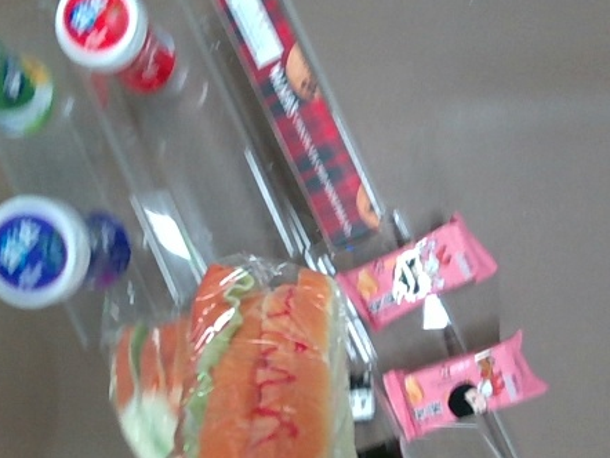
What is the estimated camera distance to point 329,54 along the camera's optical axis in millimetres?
506

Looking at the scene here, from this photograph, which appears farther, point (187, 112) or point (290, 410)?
point (187, 112)

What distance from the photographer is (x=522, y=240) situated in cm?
49.1

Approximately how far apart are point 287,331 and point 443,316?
384 mm

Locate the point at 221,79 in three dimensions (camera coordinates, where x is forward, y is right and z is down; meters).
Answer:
(0.503, -0.078, -0.138)

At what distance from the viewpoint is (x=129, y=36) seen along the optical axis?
0.342 meters

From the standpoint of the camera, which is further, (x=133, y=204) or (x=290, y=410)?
(x=133, y=204)

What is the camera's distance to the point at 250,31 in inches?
15.61

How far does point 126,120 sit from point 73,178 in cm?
7.6

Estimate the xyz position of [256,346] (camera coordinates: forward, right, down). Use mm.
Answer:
(130, -12, 29)

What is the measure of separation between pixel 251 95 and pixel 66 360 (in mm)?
314

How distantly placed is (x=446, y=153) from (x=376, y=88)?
3.48 inches

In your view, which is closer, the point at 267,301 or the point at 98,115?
the point at 267,301

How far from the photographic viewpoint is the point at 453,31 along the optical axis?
1.642 feet

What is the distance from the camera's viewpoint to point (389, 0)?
0.505 meters

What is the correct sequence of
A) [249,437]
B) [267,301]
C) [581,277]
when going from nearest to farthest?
[249,437], [267,301], [581,277]

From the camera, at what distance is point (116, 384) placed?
280 mm

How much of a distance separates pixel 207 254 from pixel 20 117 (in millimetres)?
205

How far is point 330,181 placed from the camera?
390mm

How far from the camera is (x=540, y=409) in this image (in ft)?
1.590

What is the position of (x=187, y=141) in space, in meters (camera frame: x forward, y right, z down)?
(0.503, -0.111, -0.081)

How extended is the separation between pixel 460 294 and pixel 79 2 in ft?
1.257

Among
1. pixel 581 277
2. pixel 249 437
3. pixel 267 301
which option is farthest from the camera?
pixel 581 277
